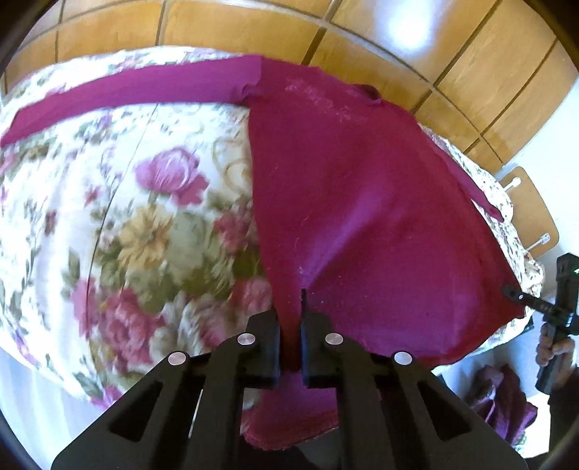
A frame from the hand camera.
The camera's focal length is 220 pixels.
Tell me which of pixel (335, 374) and pixel (394, 150) is more distant from the lens.
(A) pixel (394, 150)
(B) pixel (335, 374)
Answer:
A
Which is closer: pixel (361, 355), pixel (370, 246)?
(A) pixel (370, 246)
(B) pixel (361, 355)
Answer:
B
How far is pixel (370, 246) away from pixel (418, 204)?
(A) 103 millimeters
(B) 58 millimeters
Answer:
A
